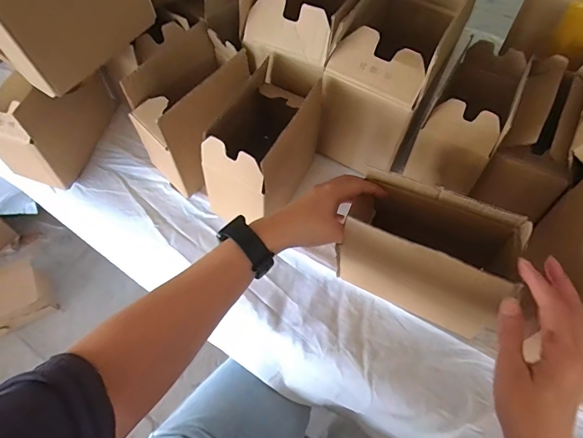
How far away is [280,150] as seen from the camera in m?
0.453

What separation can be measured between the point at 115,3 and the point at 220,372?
0.567 m

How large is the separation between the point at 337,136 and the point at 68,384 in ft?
1.549

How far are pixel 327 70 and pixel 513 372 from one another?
1.329ft

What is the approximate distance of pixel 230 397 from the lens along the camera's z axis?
1.798ft

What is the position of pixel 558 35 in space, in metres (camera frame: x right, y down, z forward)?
(0.401, -0.275, 0.583)

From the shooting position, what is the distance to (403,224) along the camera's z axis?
50.0 centimetres

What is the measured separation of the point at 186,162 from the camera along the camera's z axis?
0.555 m

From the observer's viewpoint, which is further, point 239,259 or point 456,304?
point 456,304

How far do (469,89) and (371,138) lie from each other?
0.169 m

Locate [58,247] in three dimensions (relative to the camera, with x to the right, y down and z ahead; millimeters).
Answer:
(-747, 91, 1250)

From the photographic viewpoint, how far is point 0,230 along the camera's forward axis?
1.220 meters

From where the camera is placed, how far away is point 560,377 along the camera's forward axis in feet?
0.953

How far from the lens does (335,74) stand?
0.520m

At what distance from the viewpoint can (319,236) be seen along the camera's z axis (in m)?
0.409

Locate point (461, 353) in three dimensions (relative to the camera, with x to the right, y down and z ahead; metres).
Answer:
(0.208, 0.166, 0.477)

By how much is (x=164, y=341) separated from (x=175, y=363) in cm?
2.8

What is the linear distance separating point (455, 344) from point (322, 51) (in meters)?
0.414

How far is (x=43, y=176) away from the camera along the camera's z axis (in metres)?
0.592

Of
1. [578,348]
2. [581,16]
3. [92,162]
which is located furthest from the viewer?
[92,162]

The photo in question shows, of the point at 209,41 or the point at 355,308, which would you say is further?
the point at 209,41

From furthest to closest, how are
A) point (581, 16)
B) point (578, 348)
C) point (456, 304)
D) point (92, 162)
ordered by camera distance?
point (92, 162)
point (581, 16)
point (456, 304)
point (578, 348)
